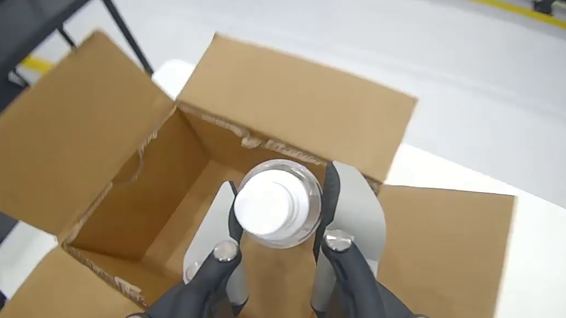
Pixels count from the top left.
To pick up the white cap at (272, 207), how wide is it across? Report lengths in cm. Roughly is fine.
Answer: about 3 cm
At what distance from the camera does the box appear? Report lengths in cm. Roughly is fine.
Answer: about 34 cm
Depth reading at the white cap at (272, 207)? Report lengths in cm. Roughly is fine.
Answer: about 10 cm
